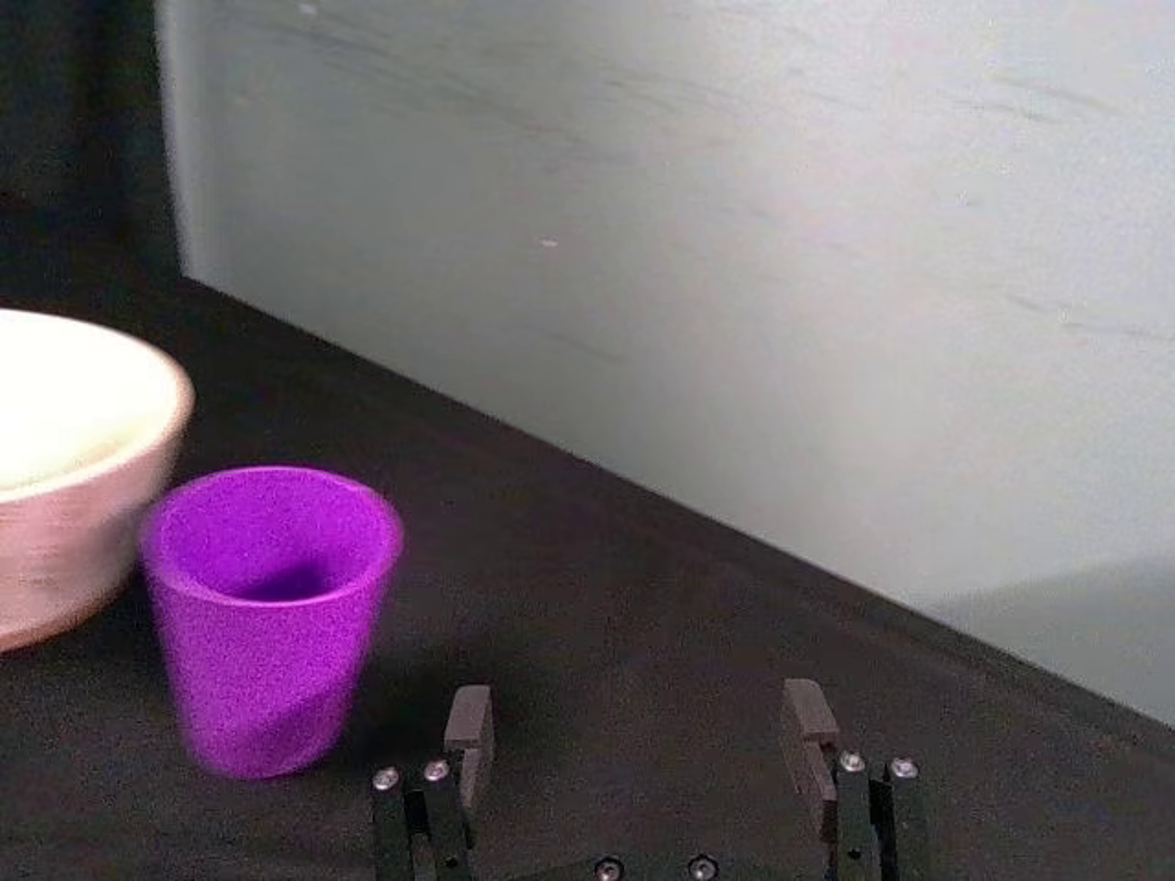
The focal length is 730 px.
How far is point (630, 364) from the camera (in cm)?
75.1
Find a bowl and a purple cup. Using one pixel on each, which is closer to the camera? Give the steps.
Bowl: at (96, 404), depth ≈ 29.1 cm
Purple cup: at (267, 560), depth ≈ 24.1 cm
Compare the depths: 24.1 < 29.1
Closer to the camera: purple cup
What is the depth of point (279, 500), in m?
0.234
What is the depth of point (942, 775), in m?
0.316
